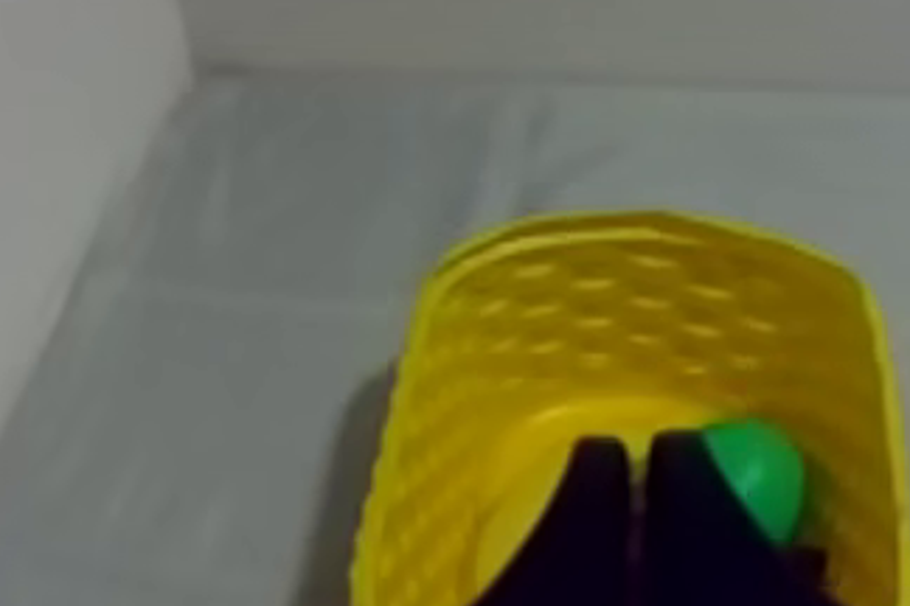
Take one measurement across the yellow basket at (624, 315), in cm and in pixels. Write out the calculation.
Actual size ≈ 18.8 cm
Opposite edges: (379, 442), (901, 422)
Size in the image = √((901 − 379)² + (442 − 422)²) = 522 px
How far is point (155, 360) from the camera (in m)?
0.53
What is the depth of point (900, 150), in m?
0.66
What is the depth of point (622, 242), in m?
0.46
